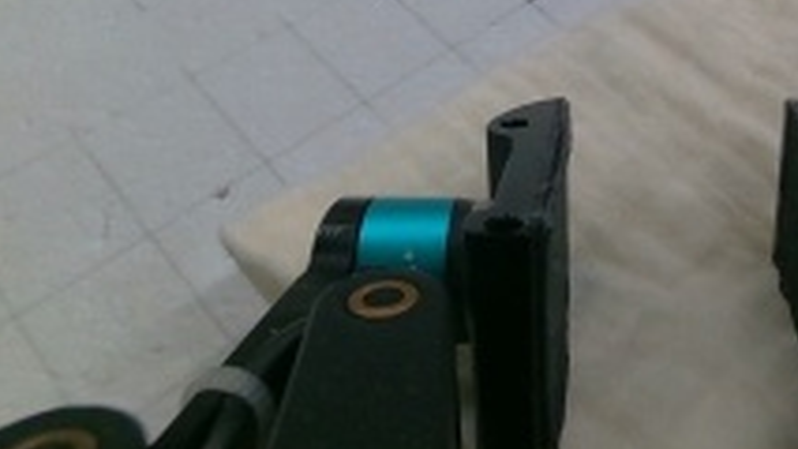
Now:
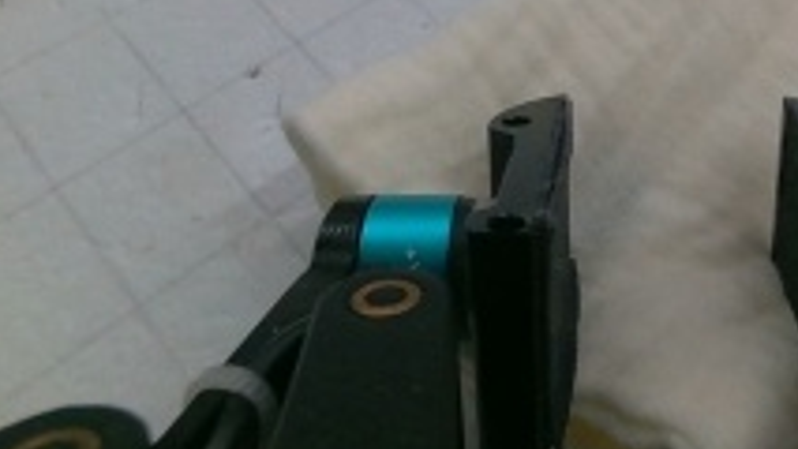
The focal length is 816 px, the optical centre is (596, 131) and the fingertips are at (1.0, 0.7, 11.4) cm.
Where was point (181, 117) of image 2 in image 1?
[147, 241]
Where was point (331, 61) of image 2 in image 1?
[299, 180]
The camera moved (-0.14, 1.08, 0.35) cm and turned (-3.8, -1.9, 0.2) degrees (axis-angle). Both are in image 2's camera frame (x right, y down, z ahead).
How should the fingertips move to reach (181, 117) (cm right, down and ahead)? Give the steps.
In image 1: (147, 241)
Lens distortion: small
Without the rotation = (147, 241) rotated by (3.8, 1.9, -0.2) degrees = (185, 186)
Parallax in y = 186 - 117 = 69 px
Pixels from centre = 186 - 131 = 55 px
Depth = (focal length * move down - pixels from centre * move ahead) / parallax = (816 * 1.08 - 55 * 0.35) / 69 = (881.28 - 19.25) / 69 = 862.03 / 69 = 12.5 cm
Right of the camera = (x - centre x) * depth / focal length = (181 - 596) * 12.5 / 816 = -6.4 cm
Down from the camera = (y - centre y) * depth / focal length = (117 - 131) * 12.5 / 816 = -0.2 cm
From the fingertips = (right, down, depth) - fingertips = (-6.4, -0.2, 12.5) - (1.0, 0.7, 11.4) = (-7.4, -0.9, 1.1) cm
Would closing now pinch that exact spot? no
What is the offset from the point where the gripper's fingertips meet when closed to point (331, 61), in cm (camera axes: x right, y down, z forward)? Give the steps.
In image 1: (299, 180)
Lens distortion: small
Without the rotation = (299, 180) rotated by (3.8, 1.9, -0.2) degrees = (330, 127)
Parallax in y = 127 - 61 = 66 px
Pixels from centre = 127 - 131 = -4 px
Depth = (focal length * move down - pixels from centre * move ahead) / parallax = (816 * 1.08 - (-4) * 0.35) / 66 = (881.28 - (-1.4)) / 66 = 882.68 / 66 = 13.4 cm
Right of the camera = (x - centre x) * depth / focal length = (331 - 596) * 13.4 / 816 = -4.4 cm
Down from the camera = (y - centre y) * depth / focal length = (61 - 131) * 13.4 / 816 = -1.1 cm
From the fingertips = (right, down, depth) - fingertips = (-4.4, -1.1, 13.4) - (1.0, 0.7, 11.4) = (-5.4, -1.8, 2.0) cm
Would closing now pinch that exact spot? no
